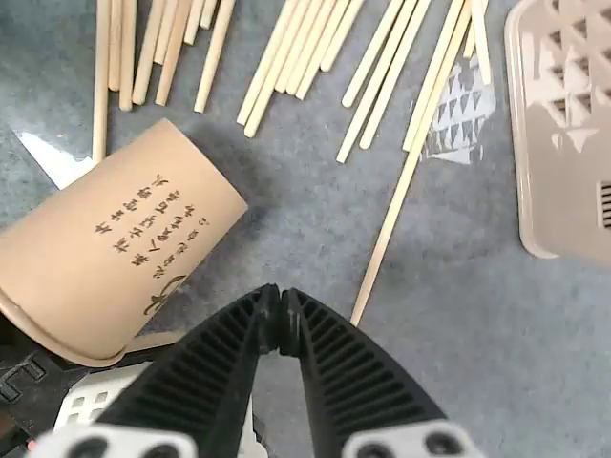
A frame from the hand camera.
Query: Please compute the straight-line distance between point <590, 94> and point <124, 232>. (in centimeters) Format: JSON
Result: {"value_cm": 20.3}
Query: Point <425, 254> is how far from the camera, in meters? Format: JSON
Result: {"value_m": 0.249}
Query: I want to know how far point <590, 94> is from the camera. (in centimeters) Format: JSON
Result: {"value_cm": 19.0}
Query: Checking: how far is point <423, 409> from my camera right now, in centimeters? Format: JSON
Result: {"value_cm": 8.4}
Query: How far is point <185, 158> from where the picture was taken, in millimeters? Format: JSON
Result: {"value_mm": 168}
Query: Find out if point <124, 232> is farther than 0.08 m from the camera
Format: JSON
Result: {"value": true}
